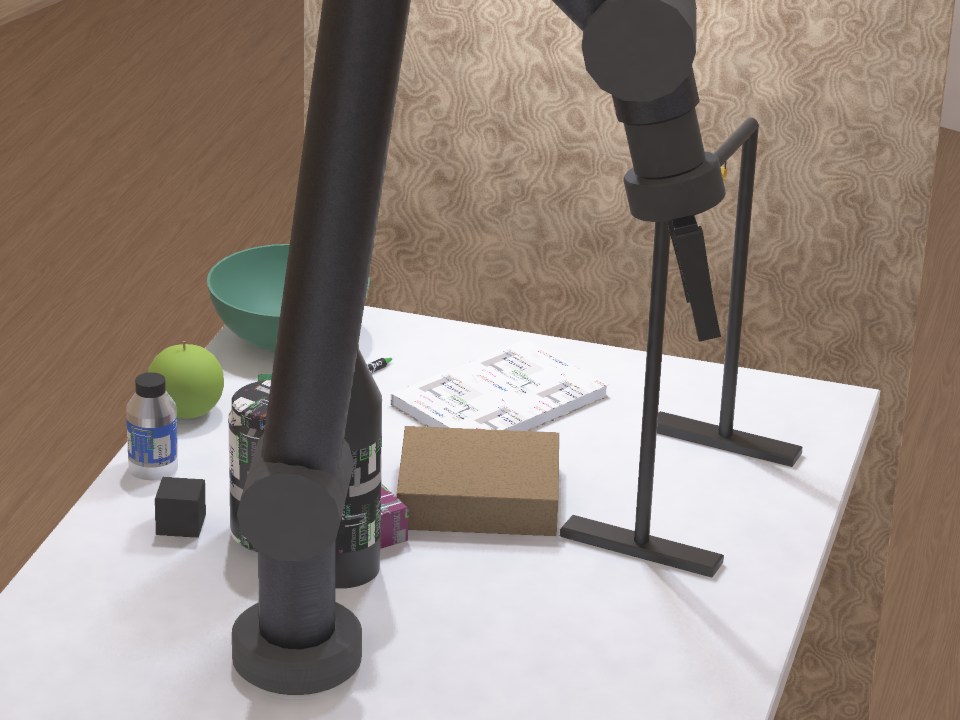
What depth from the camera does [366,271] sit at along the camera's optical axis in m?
2.227

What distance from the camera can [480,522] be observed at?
2625 mm

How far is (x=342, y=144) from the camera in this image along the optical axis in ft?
7.051

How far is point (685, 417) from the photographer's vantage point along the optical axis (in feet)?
9.258

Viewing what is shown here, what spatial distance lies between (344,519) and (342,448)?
0.622 feet

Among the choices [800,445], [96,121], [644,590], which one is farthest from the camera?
[96,121]

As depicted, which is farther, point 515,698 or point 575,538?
point 575,538

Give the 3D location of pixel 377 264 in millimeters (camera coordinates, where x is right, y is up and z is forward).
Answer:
(-125, 116, 3255)

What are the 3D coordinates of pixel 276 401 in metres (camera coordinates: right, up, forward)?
(-0.173, -0.035, 2.281)

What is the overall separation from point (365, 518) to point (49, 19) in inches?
138.91

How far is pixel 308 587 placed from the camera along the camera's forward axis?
235.7cm

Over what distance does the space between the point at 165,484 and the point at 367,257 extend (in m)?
0.494

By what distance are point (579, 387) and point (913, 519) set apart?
4.488 ft

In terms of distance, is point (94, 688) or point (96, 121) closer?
point (94, 688)

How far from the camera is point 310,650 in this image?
238.4cm

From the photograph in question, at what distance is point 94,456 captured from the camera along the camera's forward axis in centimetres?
419.2

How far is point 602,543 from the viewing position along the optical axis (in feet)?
8.557
